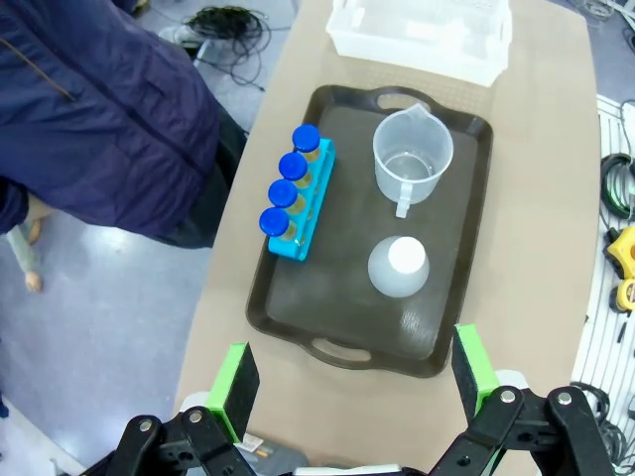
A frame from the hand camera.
> How far from the camera would you say the surface at (490, 58) is (centimetres)? Roughly is fine. Spell it out.
fifty-two centimetres
> What is the distance between the surface at (478, 17) and the surface at (266, 71), measured point to point (centimetres)? Roughly is fine. Spell it out.
one hundred twenty-nine centimetres
> Which would the camera see as farther away: the surface at (372, 86) or the surface at (266, 71)?
the surface at (266, 71)
> Distance between the surface at (366, 383) and the surface at (124, 392) please
Answer in centimetres. Roughly is fine. Spell it out.
one hundred fifty-five centimetres
> Camera distance of the surface at (478, 17) (centimetres)? Roughly is fine. Spell it out.
fifty-five centimetres
